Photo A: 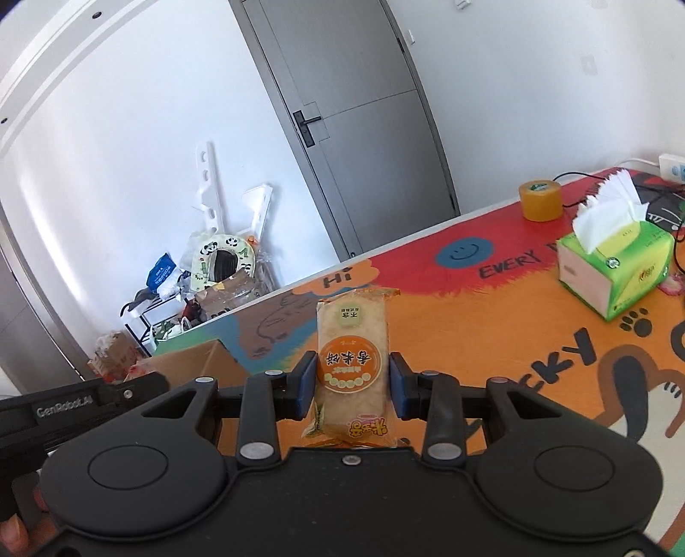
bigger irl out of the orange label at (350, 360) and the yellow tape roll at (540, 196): the yellow tape roll
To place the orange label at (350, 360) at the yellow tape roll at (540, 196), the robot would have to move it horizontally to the right in the image.
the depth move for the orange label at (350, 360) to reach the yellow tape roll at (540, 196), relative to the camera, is farther
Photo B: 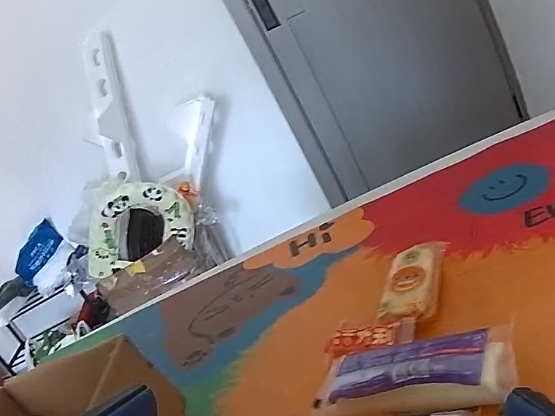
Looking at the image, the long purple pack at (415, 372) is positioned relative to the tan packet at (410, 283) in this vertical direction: down.
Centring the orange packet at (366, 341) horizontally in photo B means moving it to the left.
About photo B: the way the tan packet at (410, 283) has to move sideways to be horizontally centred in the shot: left.
